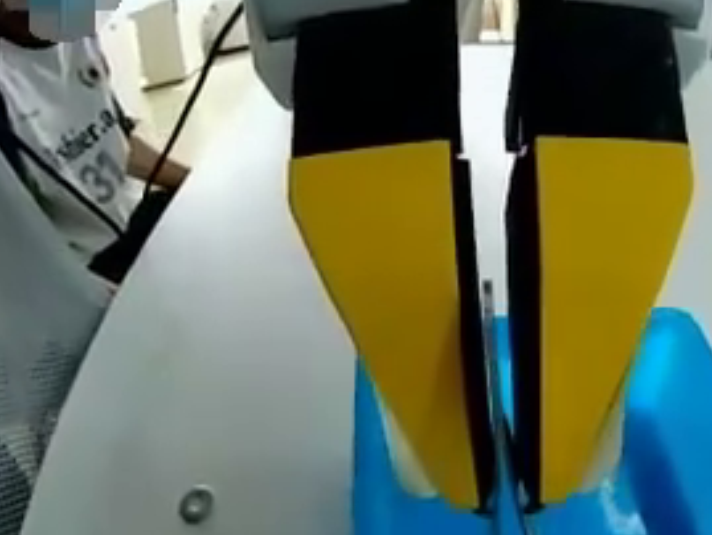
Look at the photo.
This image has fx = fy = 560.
For the surface at x=493, y=107 and the surface at x=107, y=303, how much farther from the camera is the first? Answer in a sentence.
=> Along the optical axis, the surface at x=493, y=107 is offset behind the surface at x=107, y=303 by 18.0 cm.
camera-to-surface at x=708, y=176 minus camera-to-surface at x=588, y=419? Answer in a sentence.
=> From the camera, the surface at x=708, y=176 is more distant than the surface at x=588, y=419 by 31.2 cm.
closer one? the surface at x=276, y=189 / the surface at x=125, y=250
Answer in a sentence.
=> In the depth comparison of the surface at x=276, y=189 and the surface at x=125, y=250, the closer one is the surface at x=276, y=189.
From where this photo was taken, how far away is the surface at x=279, y=329? Answer in a sentence.
=> Looking through the camera, the surface at x=279, y=329 is about 28.7 cm away.
